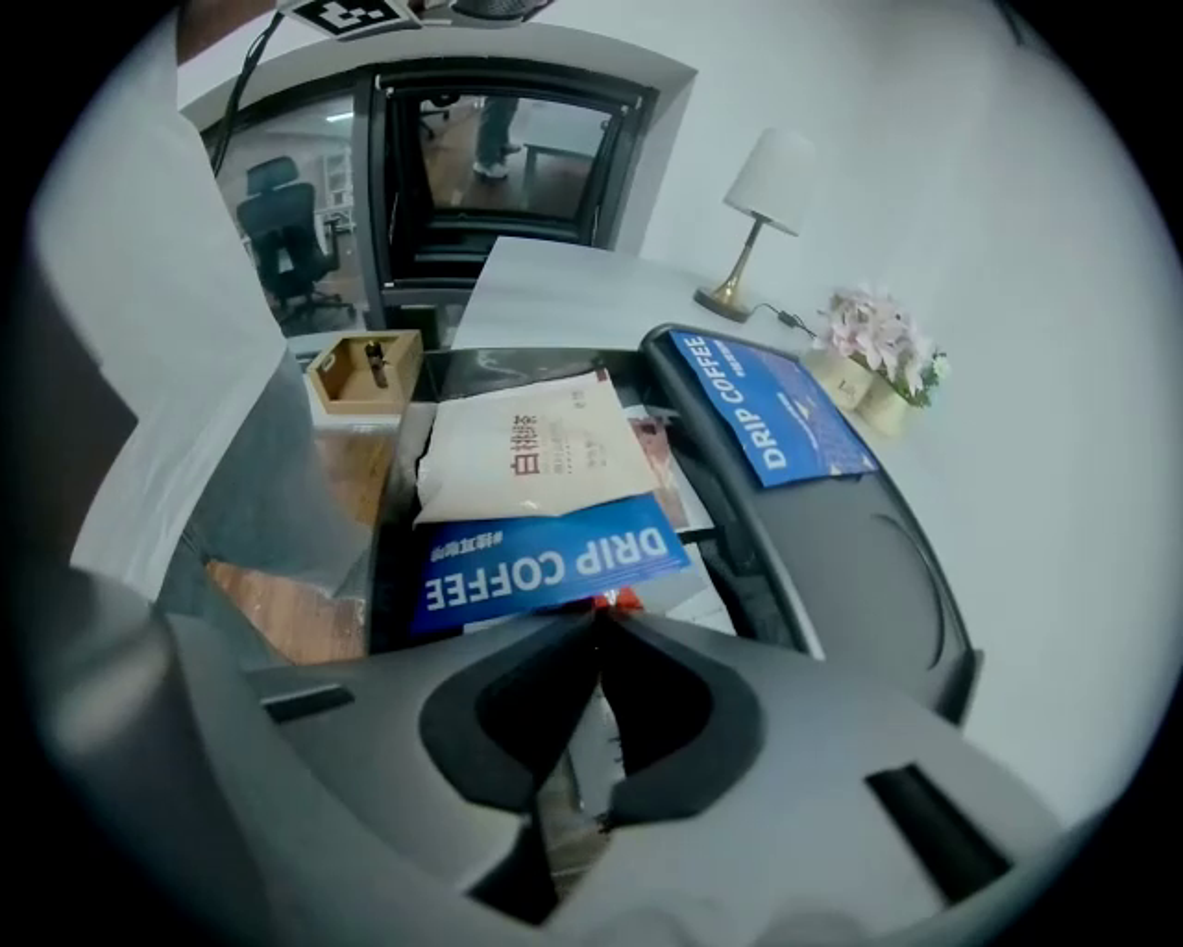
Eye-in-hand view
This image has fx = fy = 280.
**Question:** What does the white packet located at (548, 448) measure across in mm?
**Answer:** 96 mm

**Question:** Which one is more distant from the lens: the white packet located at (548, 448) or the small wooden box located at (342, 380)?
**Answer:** the small wooden box

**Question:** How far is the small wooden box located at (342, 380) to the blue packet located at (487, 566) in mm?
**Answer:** 1478 mm

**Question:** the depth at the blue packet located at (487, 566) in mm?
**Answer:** 93 mm

